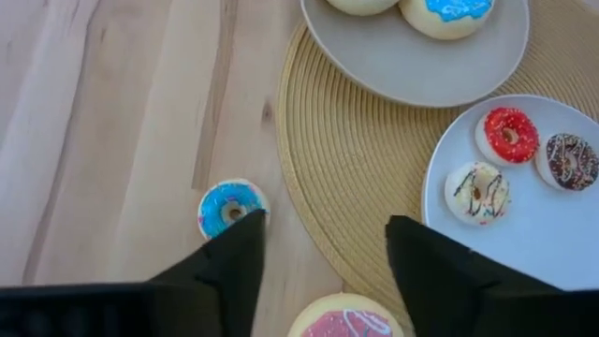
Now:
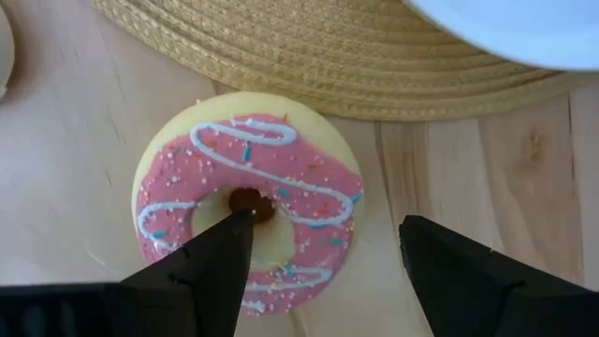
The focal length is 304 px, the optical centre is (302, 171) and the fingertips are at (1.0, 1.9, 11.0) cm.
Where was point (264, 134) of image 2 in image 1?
[376, 325]
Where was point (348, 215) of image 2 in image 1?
out of view
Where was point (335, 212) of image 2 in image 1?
out of view
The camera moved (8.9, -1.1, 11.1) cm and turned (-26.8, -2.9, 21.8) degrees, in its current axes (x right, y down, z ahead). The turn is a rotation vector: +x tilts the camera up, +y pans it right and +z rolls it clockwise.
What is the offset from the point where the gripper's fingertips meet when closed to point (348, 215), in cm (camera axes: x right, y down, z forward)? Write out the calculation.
In image 1: out of view, so can't triangulate
Depth by eye ≈ 10.1 cm
Right of the camera = (x - centre x) × depth / focal length = (348 - 302) × 10.1 / 304 = 1.5 cm
Down from the camera = (y - centre y) × depth / focal length = (215 - 171) × 10.1 / 304 = 1.5 cm
From the fingertips = (right, down, depth) - fingertips = (1.5, 1.5, 10.1) - (1.0, 1.9, 11.0) = (0.5, -0.4, -0.9) cm
Between the fingers? yes
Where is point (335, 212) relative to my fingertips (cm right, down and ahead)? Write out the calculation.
In image 1: out of view, so can't triangulate
Depth by eye ≈ 10.0 cm
Right of the camera = (x - centre x) × depth / focal length = (335 - 302) × 10.0 / 304 = 1.1 cm
Down from the camera = (y - centre y) × depth / focal length = (212 - 171) × 10.0 / 304 = 1.3 cm
From the fingertips = (right, down, depth) - fingertips = (1.1, 1.3, 10.0) - (1.0, 1.9, 11.0) = (0.1, -0.6, -1.0) cm
Between the fingers? yes
